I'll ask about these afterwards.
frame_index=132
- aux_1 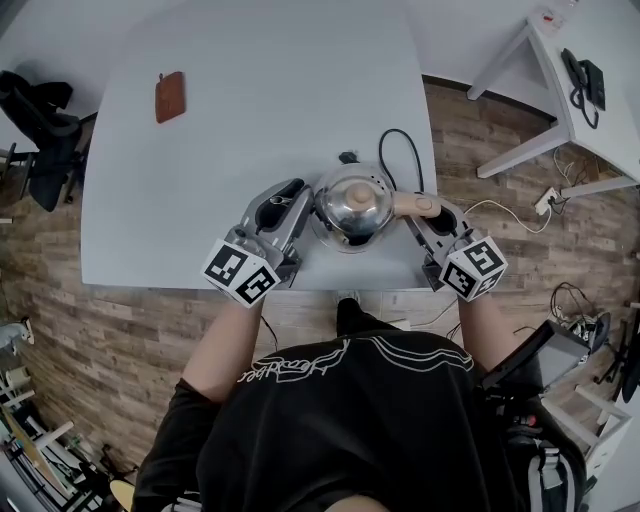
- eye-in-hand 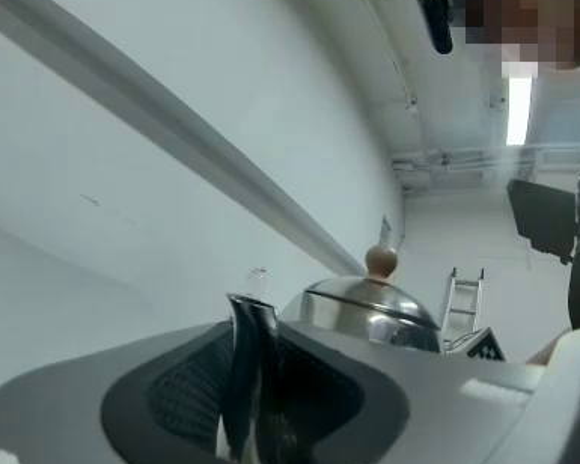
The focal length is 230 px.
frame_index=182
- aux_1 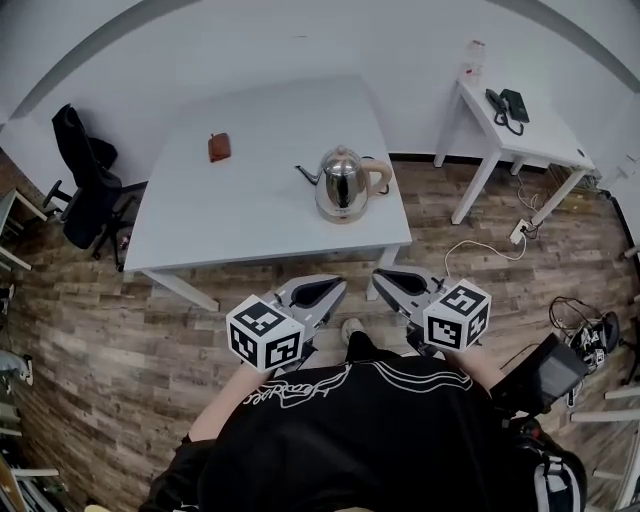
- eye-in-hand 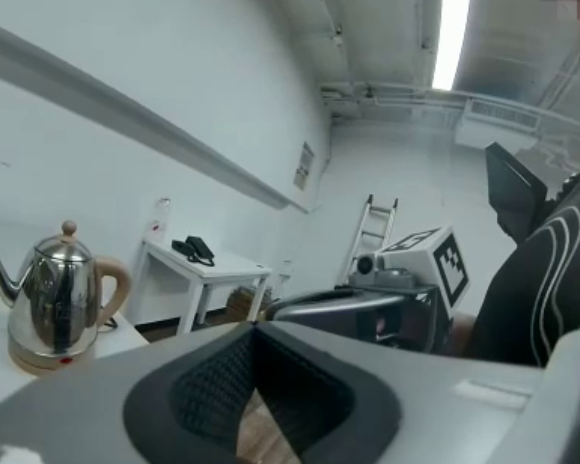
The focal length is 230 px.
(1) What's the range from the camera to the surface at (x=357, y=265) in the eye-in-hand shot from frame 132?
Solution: The surface at (x=357, y=265) in the eye-in-hand shot from frame 132 is at a depth of 2.15 meters.
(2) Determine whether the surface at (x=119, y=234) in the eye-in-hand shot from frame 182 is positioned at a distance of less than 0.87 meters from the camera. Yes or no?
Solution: No
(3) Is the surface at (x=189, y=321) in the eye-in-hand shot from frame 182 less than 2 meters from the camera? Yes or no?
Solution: Yes
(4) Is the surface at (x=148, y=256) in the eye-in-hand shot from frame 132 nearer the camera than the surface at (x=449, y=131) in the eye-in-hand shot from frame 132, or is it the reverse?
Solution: Of the surface at (x=148, y=256) in the eye-in-hand shot from frame 132 and the surface at (x=449, y=131) in the eye-in-hand shot from frame 132, the camera is closer to the surface at (x=148, y=256) in the eye-in-hand shot from frame 132.
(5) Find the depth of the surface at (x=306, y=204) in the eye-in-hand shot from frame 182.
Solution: The surface at (x=306, y=204) in the eye-in-hand shot from frame 182 is at a depth of 3.17 meters.
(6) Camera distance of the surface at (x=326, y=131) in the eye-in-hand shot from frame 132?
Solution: Relative to the camera, the surface at (x=326, y=131) in the eye-in-hand shot from frame 132 sits at a depth of 1.54 meters.
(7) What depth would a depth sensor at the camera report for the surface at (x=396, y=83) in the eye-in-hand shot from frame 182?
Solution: The distance from the camera to the surface at (x=396, y=83) in the eye-in-hand shot from frame 182 is 2.33 meters.
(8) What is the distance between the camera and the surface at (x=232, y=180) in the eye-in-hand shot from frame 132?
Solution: The camera is separated from the surface at (x=232, y=180) in the eye-in-hand shot from frame 132 by 1.11 meters.
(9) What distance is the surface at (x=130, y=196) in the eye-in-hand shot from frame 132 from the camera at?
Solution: The surface at (x=130, y=196) in the eye-in-hand shot from frame 132 sits 0.74 meters from the camera.
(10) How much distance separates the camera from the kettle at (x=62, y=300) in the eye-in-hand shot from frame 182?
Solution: In camera coordinates, the kettle at (x=62, y=300) in the eye-in-hand shot from frame 182 has a depth of 0.21 meters.
